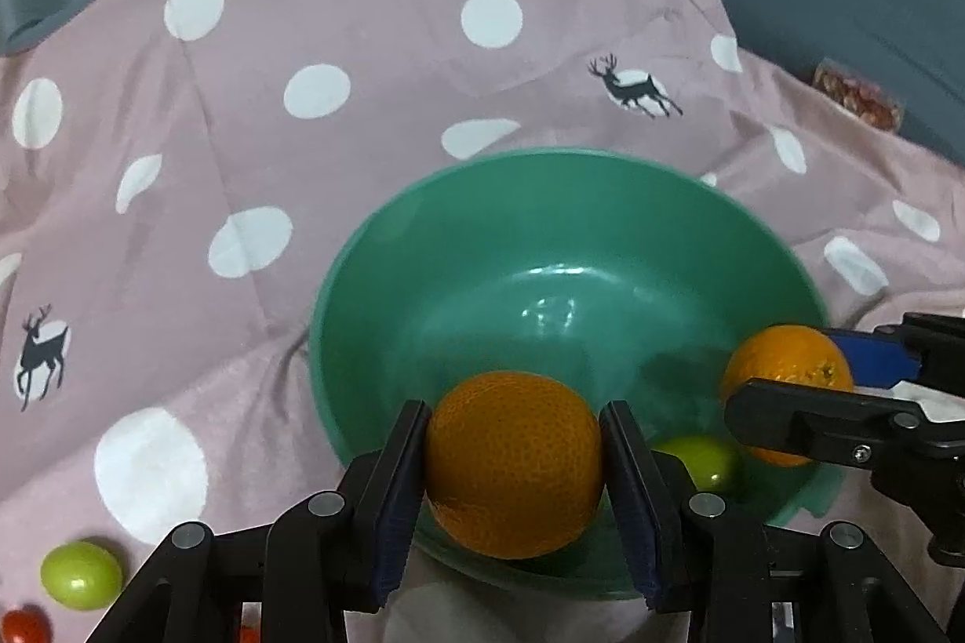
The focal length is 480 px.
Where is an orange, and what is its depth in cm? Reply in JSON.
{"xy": [514, 462], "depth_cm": 9.1}
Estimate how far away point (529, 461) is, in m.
0.092
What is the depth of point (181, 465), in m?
0.183
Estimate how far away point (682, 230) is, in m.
0.241
